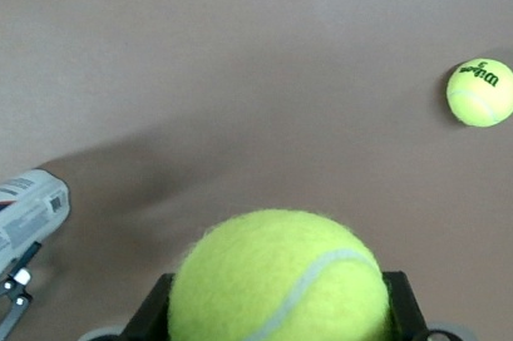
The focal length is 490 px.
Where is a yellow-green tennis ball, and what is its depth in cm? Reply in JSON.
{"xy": [280, 306], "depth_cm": 11.1}
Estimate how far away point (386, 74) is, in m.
0.515
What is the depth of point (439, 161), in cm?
53.6
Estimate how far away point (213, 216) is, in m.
0.554
